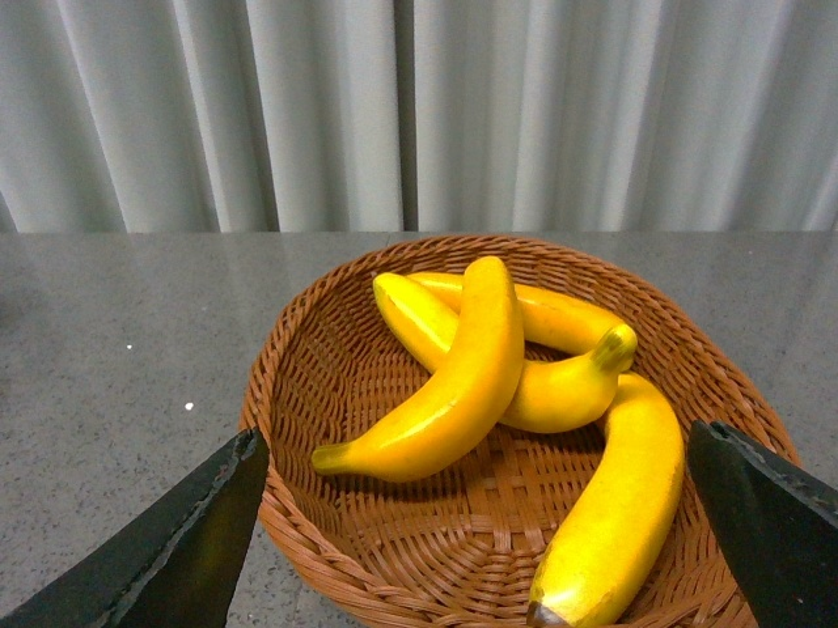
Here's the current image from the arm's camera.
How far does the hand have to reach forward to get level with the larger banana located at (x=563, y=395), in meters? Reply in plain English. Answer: The gripper's remaining advance to be level with the larger banana located at (x=563, y=395) is 0.143 meters.
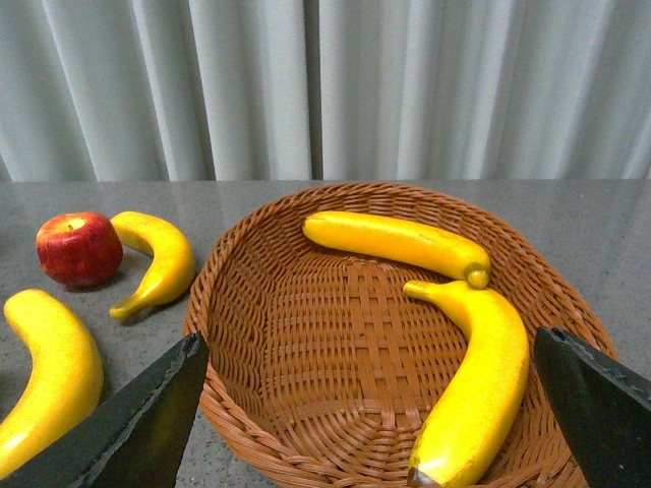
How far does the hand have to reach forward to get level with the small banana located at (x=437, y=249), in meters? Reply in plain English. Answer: The gripper's remaining advance to be level with the small banana located at (x=437, y=249) is 0.227 meters.
